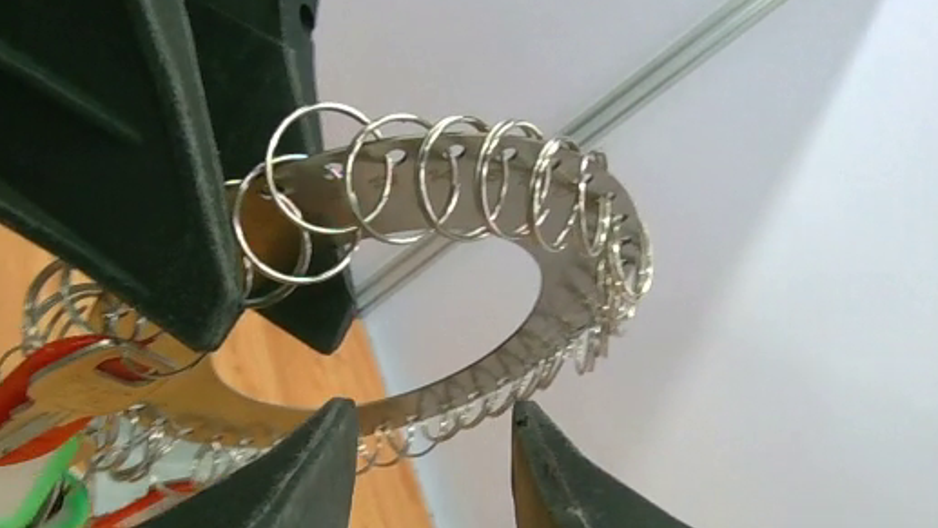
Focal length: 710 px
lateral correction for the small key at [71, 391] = left
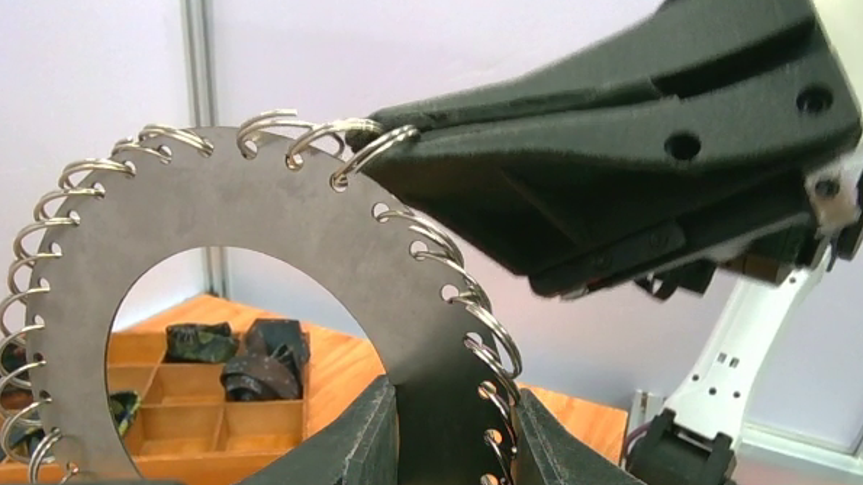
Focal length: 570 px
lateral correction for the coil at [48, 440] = left
